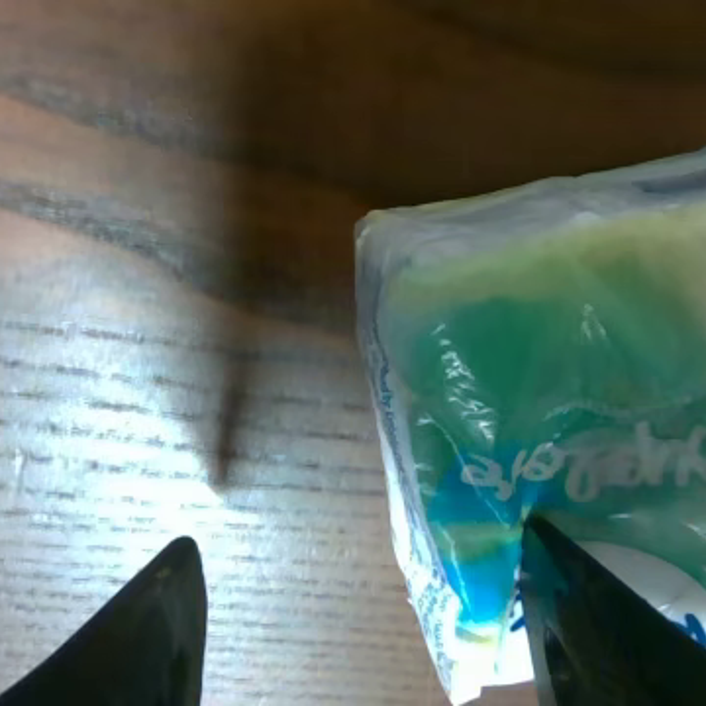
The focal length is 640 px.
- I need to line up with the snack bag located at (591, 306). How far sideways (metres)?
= right: 0.030
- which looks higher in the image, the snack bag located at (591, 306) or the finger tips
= the snack bag located at (591, 306)
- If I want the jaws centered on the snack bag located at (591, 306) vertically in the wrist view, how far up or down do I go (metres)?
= up: 0.044
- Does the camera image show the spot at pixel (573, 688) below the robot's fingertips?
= yes
